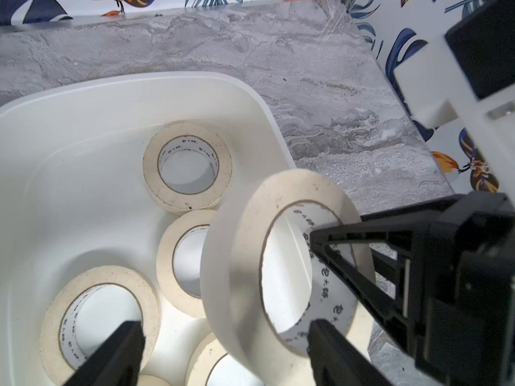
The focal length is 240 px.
To set a cup down as far from the shallow off-white plastic storage box at 57,211 as possible, which side of the image should it go on, left or right?
[A] right
[B] left
Answer: A
Seen from the wrist camera, if the arm fetches the tape roll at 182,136 and brings it back to the gripper's starting point, is the trip out a move to the left?
[A] yes
[B] no
Answer: A
